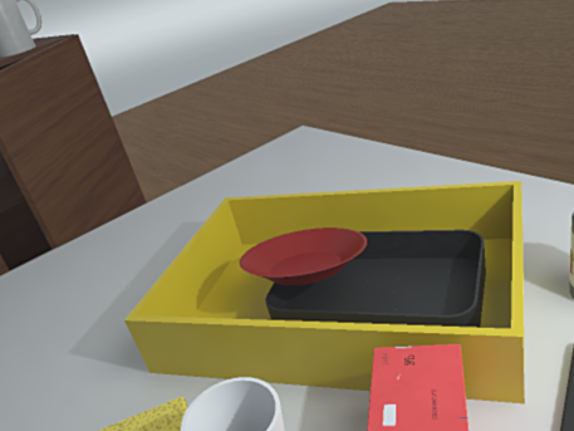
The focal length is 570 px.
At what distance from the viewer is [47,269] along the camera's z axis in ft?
2.93

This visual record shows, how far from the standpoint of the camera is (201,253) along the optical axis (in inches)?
27.97

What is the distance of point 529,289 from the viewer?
1.943 feet

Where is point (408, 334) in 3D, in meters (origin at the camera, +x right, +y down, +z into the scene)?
(0.102, 0.100, 0.470)

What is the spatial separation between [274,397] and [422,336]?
0.14 metres

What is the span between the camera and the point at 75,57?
3.951ft

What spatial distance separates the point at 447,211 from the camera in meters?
0.68

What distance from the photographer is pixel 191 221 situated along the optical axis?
922mm

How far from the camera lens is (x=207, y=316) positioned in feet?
2.23

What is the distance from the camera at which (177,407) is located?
1.645ft

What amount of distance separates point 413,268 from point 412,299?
5.9 cm

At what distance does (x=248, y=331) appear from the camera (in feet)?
1.74

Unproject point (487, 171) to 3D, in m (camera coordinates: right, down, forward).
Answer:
(0.295, -0.064, 0.838)

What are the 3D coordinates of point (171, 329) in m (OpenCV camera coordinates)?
(-0.116, 0.115, 0.565)

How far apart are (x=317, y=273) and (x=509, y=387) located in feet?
0.67

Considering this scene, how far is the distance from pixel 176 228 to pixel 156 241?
43 millimetres
